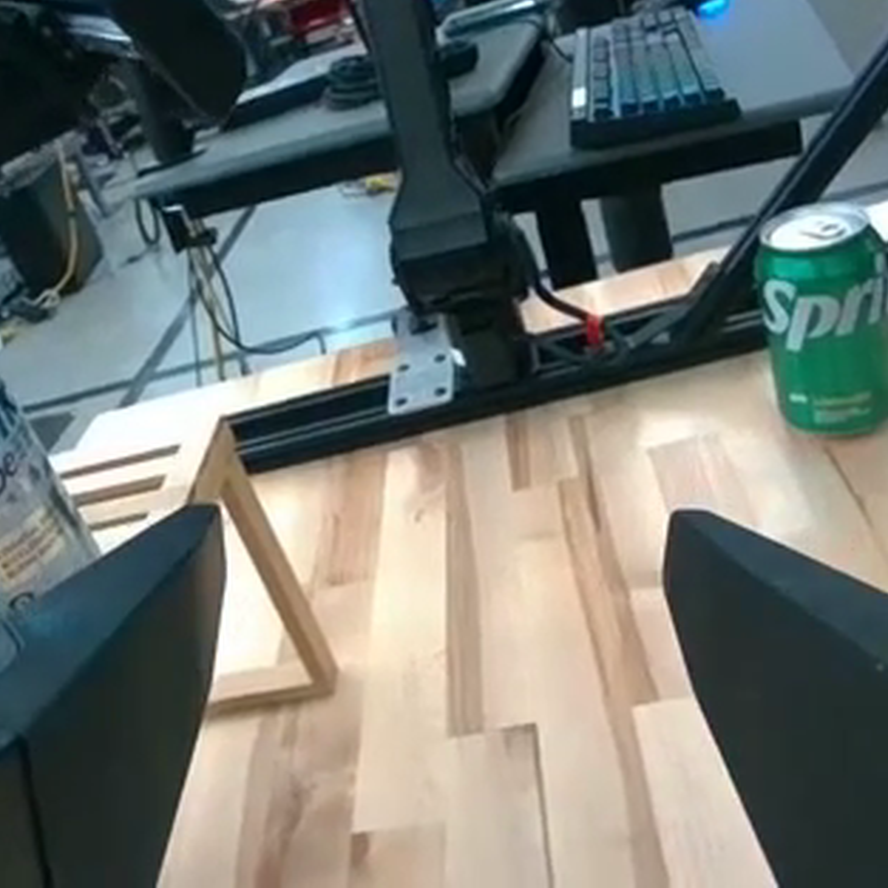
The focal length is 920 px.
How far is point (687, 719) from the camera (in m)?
0.406
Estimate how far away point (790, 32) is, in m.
1.047
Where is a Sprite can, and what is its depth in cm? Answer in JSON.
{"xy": [832, 319], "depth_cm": 49.1}
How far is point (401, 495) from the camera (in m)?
0.628
